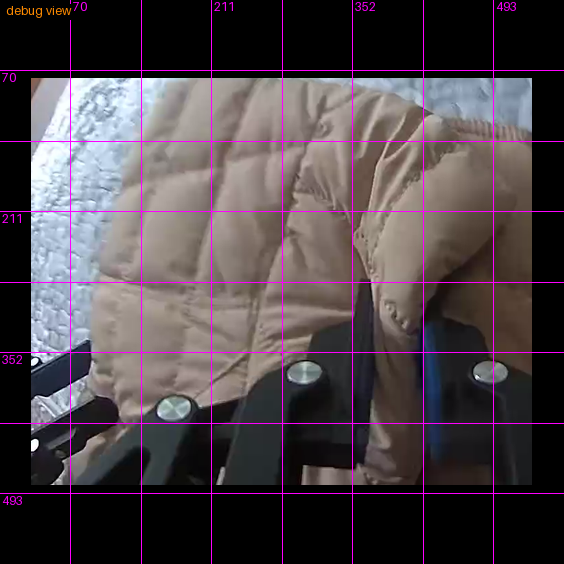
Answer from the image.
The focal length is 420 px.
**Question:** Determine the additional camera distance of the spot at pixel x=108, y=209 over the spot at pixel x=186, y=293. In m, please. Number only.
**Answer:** 0.253

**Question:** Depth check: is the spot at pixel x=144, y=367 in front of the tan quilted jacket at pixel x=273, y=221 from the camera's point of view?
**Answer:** No

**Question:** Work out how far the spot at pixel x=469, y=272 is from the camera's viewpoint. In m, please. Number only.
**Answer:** 0.106

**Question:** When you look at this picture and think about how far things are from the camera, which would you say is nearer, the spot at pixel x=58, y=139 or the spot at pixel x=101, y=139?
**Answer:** spot at pixel x=101, y=139

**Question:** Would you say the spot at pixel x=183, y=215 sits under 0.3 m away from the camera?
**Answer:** Yes

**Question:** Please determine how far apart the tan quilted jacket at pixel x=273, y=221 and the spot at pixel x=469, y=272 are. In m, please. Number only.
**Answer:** 0.070

